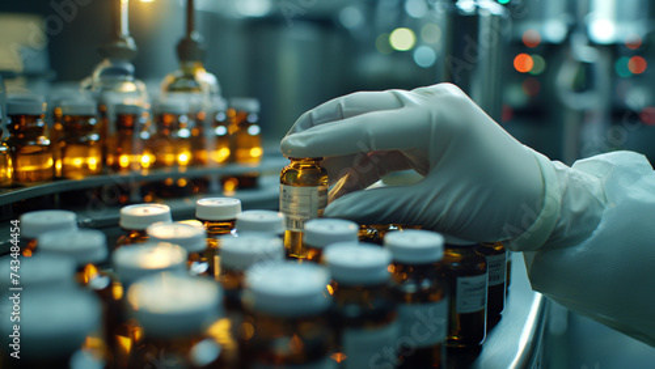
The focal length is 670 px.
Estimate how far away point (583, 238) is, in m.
0.418
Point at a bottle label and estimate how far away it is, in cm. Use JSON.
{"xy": [423, 322], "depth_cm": 30.1}
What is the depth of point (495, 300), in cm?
39.8
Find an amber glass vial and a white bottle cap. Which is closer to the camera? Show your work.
Amber glass vial: at (465, 295), depth ≈ 34.0 cm
White bottle cap: at (174, 304), depth ≈ 24.5 cm
Comparison: 24.5 < 34.0
Closer to the camera: white bottle cap
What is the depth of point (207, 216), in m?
0.373
